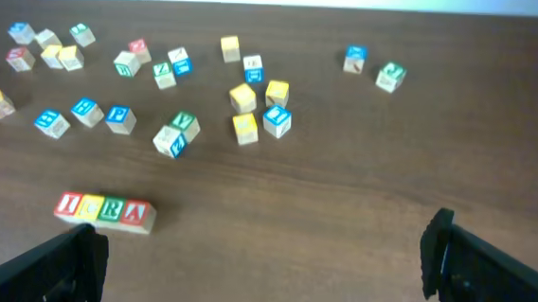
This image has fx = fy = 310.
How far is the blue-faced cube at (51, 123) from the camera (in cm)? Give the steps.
Physical size ≈ 4.2 cm
Edge pixels: (42, 114), (62, 134)
Size in the image = sqrt((62 - 42)^2 + (134 - 114)^2) = 28 px
Depth = focal length * physical size / size in the image = 310 * 4.2 / 28 = 46.5 cm
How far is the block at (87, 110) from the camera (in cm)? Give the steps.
Physical size ≈ 4.2 cm
Edge pixels: (78, 102), (98, 121)
Size in the image = sqrt((98 - 78)^2 + (121 - 102)^2) = 28 px
Depth = focal length * physical size / size in the image = 310 * 4.2 / 28 = 46.5 cm
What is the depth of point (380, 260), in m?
0.349
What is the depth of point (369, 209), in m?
0.384
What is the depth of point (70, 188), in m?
0.435
